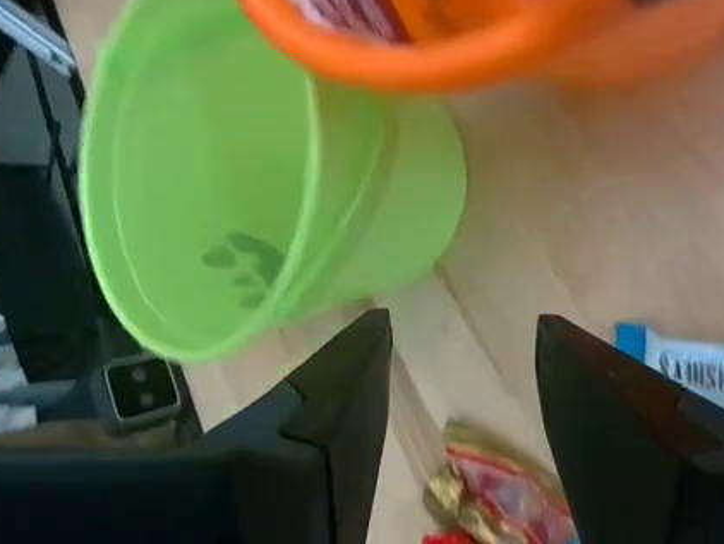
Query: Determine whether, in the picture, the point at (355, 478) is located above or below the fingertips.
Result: below
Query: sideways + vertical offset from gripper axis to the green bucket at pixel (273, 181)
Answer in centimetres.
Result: 8.8 centimetres to the left and 2.1 centimetres down
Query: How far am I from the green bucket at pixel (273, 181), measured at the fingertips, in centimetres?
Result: 22.1 centimetres
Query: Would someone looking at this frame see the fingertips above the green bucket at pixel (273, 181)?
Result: no
